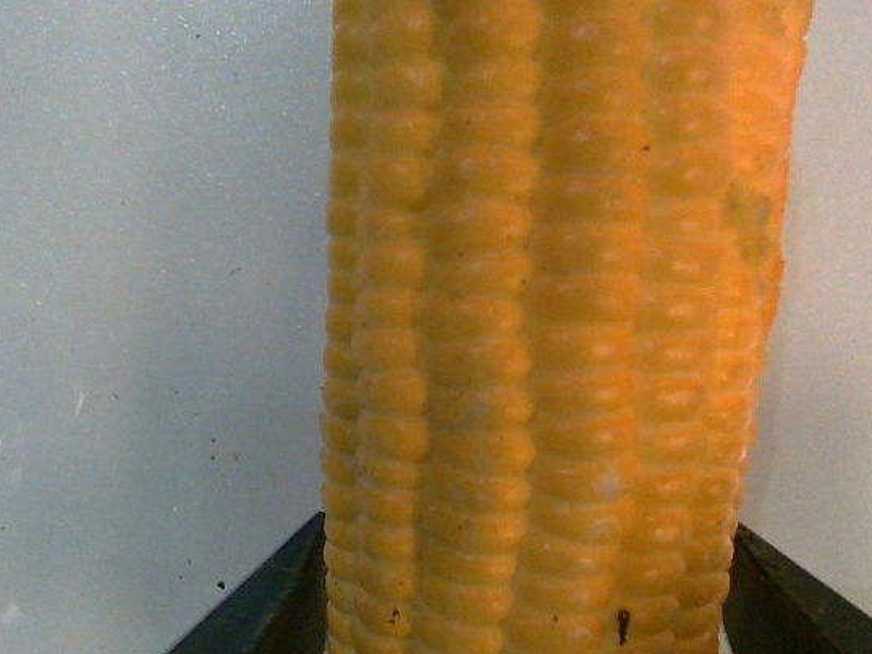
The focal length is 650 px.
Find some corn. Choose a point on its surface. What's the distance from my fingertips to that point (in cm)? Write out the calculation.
Where the fingertips would meet: pixel (520, 540), depth ≈ 10.0 cm
Corn: pixel (552, 390), depth ≈ 5.6 cm
Forward = object depth − fingertip depth = 5.6 − 10.0 = -4.4 cm
Right of the fingertips ≈ -0.1 cm
Down from the fingertips ≈ -2.3 cm
Distance = √(forward² + right² + down²) = √((-4.4)² + (-0.1)² + (-2.3)²) = 5.0 cm
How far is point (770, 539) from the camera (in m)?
0.11
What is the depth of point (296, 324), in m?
0.11
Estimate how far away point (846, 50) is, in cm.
10.0
